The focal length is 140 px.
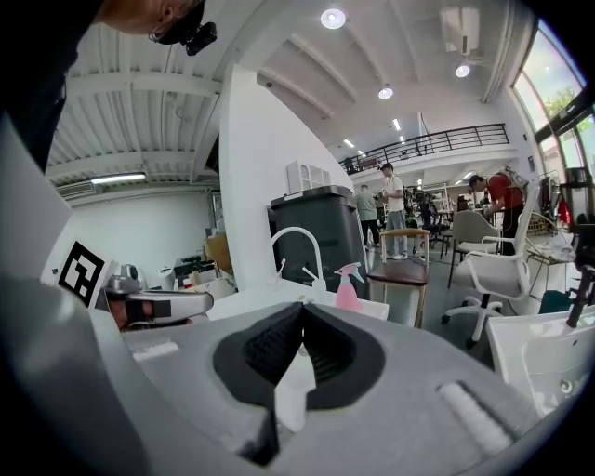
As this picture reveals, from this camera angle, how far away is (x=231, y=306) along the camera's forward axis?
24.55 inches

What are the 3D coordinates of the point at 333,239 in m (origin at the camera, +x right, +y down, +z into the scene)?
(0.196, 0.018, 0.799)

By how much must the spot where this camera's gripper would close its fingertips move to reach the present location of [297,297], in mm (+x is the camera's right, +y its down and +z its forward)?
(0, 252, 566)

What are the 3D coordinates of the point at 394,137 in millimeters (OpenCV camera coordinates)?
(3697, -3850, 4165)

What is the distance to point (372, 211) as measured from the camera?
305.8 cm

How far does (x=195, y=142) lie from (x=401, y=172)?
20.292ft

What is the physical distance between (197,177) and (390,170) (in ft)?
13.486

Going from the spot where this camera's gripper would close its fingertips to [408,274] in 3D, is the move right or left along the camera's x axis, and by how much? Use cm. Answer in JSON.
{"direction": "right", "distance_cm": 74.7}

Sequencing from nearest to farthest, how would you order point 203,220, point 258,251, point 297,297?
point 297,297
point 258,251
point 203,220

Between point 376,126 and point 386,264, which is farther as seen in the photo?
point 376,126

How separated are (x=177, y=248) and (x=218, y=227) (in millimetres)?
2119

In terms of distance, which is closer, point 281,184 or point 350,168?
point 281,184

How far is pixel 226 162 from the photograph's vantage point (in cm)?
79.5

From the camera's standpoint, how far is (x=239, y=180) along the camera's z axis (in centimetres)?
81.4

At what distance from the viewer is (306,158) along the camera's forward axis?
2591 millimetres

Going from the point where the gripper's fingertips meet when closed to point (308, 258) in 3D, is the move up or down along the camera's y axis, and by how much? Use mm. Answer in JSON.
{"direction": "down", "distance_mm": 92}

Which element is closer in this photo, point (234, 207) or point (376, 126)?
point (234, 207)

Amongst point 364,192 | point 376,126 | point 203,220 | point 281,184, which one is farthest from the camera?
point 376,126

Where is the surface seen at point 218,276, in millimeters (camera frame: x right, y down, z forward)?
(-736, 366, 1145)

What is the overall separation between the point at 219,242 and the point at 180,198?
9.358 feet

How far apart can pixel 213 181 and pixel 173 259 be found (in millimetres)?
2308

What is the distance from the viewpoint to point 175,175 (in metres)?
2.691

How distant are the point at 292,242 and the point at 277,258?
20.8 cm

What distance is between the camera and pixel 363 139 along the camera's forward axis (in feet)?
15.971

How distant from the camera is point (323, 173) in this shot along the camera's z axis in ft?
8.833

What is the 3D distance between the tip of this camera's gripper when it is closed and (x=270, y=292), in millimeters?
720

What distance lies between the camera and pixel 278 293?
0.730 meters
